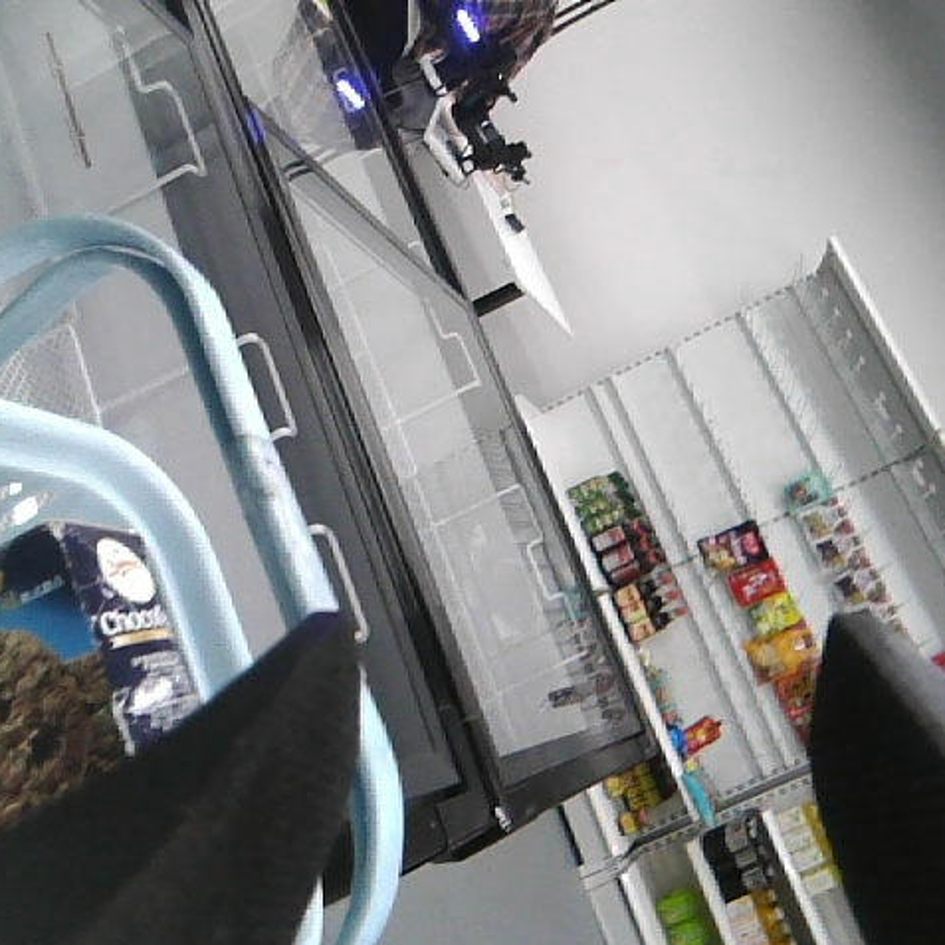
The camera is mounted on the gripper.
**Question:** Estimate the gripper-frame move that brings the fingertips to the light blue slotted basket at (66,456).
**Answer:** left: 17.2 centimetres / down: 5.4 centimetres / forward: 20.0 centimetres

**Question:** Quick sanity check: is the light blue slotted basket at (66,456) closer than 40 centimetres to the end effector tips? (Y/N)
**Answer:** Y

